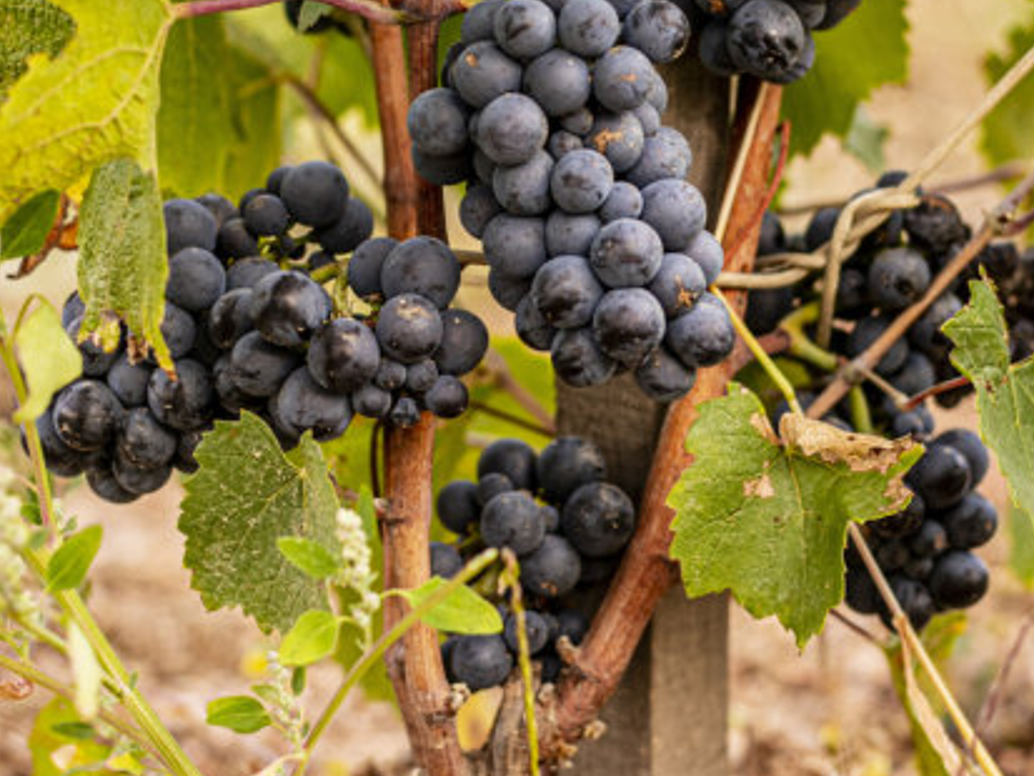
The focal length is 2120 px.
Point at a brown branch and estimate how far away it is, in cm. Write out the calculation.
Position in the image: (664, 471)
Edges: (564, 752), (779, 91)
Span in the image = √((779 − 564)² + (752 − 91)²) = 695 px
Physical span ≈ 22.3 cm
Distance = focal length × physical span / span in the image = 2120 × 22.3 / 695 = 68.0 cm
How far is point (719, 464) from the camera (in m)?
0.628
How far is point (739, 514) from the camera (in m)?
0.634
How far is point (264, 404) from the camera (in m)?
0.620
